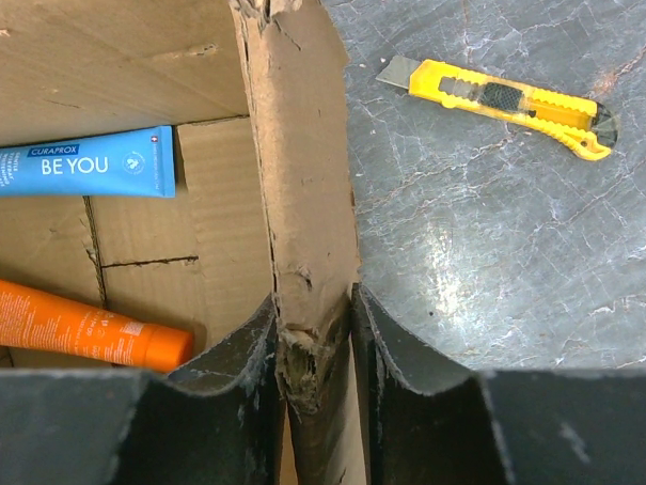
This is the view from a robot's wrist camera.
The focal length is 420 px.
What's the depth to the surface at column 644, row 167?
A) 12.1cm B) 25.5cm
B)
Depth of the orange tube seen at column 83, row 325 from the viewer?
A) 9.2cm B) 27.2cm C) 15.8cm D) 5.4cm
B)
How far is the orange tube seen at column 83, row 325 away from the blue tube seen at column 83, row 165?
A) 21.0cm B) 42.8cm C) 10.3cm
C)
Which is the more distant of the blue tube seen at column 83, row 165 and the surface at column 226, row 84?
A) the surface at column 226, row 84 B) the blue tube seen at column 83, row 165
B)
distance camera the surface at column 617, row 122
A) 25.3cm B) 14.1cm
A)
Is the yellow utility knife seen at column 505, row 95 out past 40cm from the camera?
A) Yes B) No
B)
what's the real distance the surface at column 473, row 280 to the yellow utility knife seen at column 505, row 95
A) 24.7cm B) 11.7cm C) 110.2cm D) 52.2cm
B)
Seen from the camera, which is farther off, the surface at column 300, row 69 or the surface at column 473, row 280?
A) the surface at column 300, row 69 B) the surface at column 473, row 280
B)
